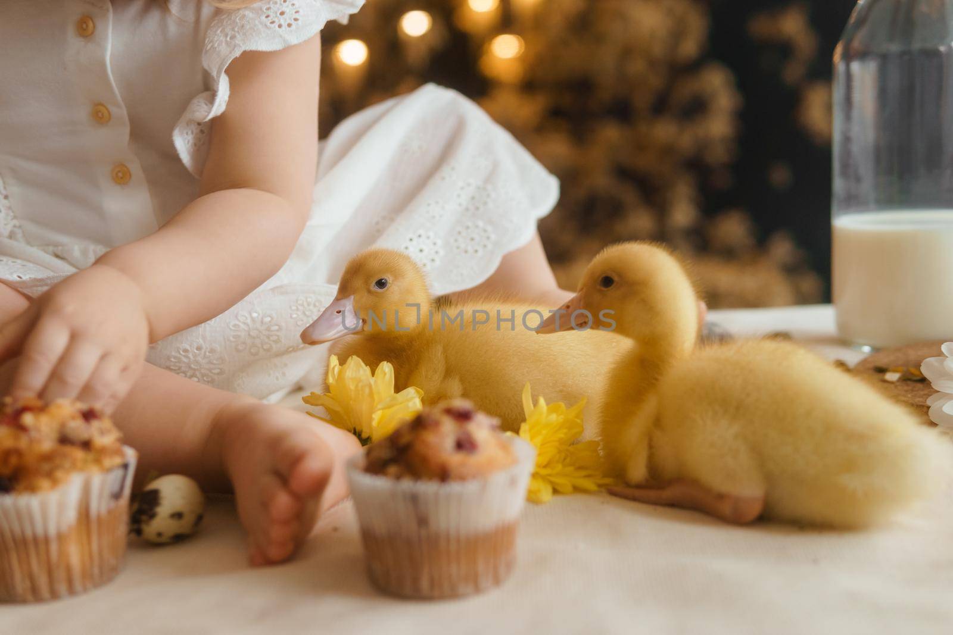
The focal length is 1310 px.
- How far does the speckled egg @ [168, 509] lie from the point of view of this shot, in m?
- It's about 0.525 meters away.
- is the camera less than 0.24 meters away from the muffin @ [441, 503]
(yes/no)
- No.
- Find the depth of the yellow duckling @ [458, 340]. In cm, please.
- The depth is 62.2 centimeters.
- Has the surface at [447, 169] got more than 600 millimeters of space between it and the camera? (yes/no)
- Yes.
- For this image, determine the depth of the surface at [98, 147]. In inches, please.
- Looks like 29.2 inches.
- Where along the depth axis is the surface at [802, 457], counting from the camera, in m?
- Estimated at 0.508 meters.
